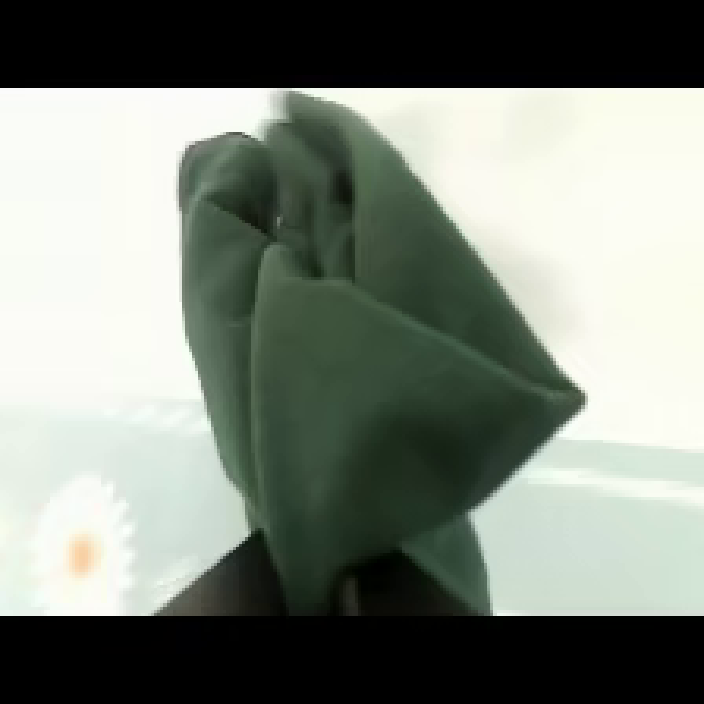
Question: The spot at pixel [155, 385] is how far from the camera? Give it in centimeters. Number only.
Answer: 51.9

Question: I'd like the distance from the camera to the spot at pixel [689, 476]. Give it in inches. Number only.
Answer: 11.4

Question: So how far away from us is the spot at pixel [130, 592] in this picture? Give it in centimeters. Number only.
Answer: 53.9

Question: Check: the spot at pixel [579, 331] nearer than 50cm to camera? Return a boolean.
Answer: true

